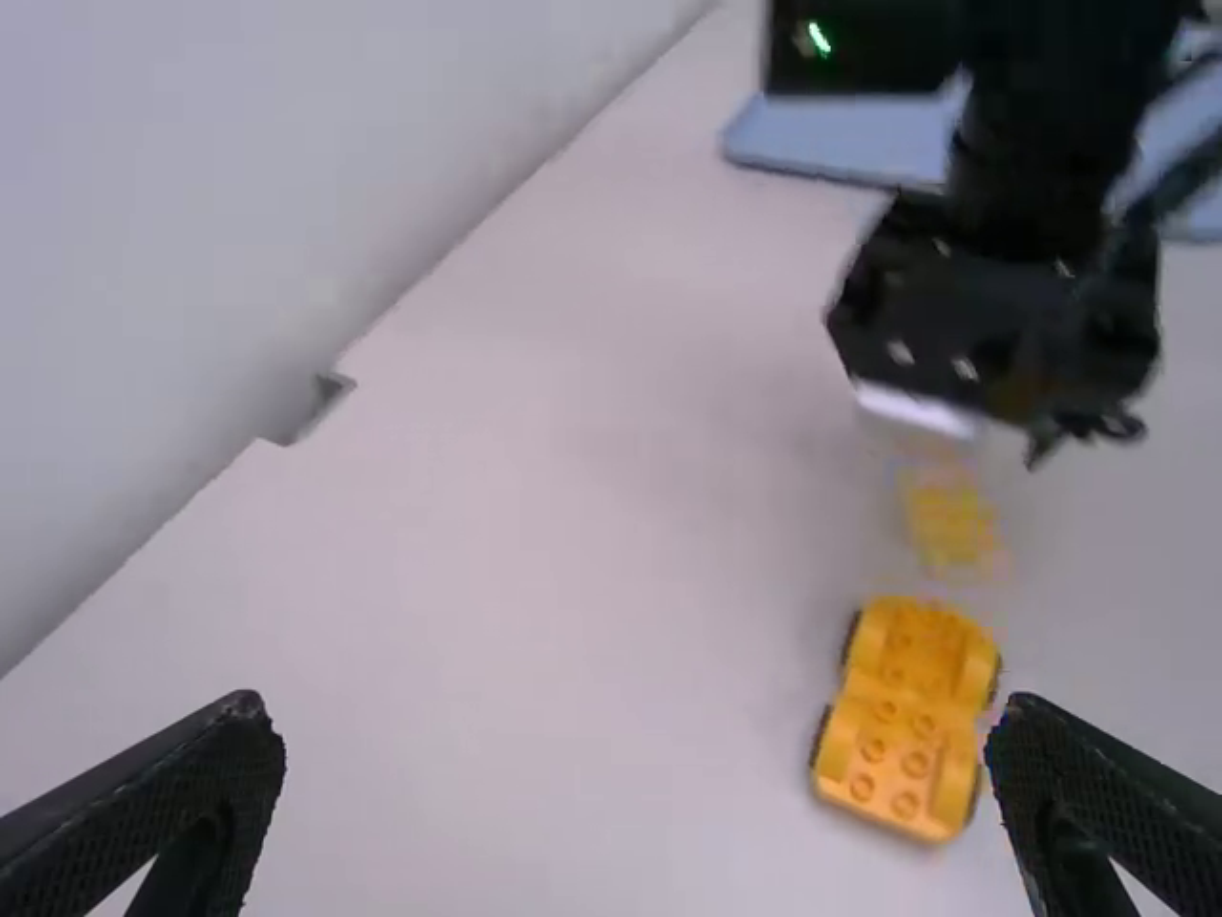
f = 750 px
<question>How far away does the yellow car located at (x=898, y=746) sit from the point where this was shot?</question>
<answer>Depth: 0.290 metres.</answer>
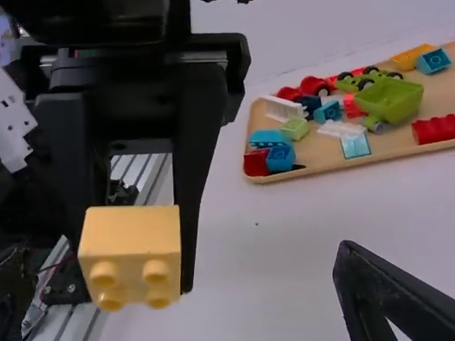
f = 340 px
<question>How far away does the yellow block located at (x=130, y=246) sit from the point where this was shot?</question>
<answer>Depth: 0.103 metres.</answer>
